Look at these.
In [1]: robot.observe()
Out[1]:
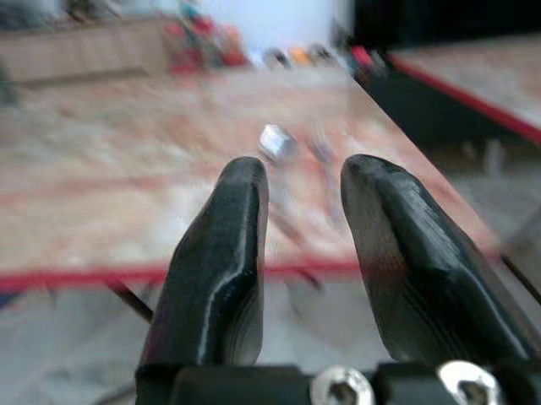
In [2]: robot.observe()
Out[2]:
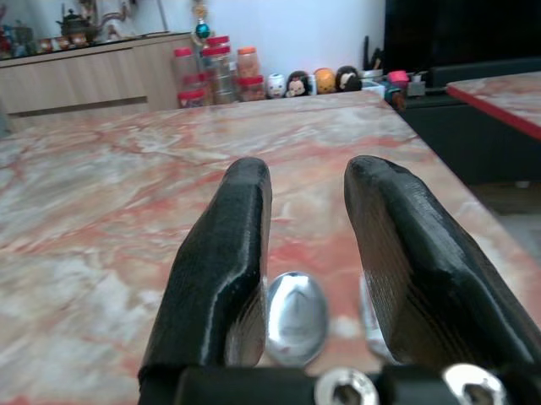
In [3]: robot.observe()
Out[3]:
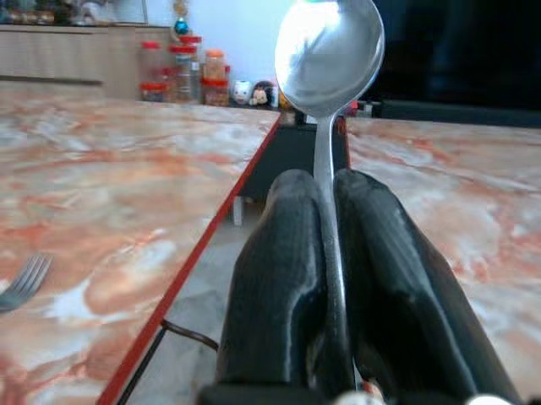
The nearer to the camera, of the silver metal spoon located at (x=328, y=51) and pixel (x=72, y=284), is the silver metal spoon located at (x=328, y=51).
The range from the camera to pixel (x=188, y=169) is 509 millimeters.
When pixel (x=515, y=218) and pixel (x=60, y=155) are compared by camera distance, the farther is pixel (x=60, y=155).
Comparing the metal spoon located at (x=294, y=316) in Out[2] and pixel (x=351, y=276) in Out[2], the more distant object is pixel (x=351, y=276) in Out[2].
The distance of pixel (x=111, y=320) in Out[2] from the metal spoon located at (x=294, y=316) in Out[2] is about 130 millimeters.
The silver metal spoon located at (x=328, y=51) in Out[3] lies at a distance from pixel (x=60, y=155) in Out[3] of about 545 millimeters.
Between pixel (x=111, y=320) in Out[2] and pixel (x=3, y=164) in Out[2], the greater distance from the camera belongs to pixel (x=3, y=164) in Out[2].
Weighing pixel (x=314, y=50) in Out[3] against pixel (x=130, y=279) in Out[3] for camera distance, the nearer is pixel (x=314, y=50) in Out[3].
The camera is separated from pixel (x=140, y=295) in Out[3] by 269 millimeters.
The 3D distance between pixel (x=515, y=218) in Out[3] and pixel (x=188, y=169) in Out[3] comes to 428 millimeters.
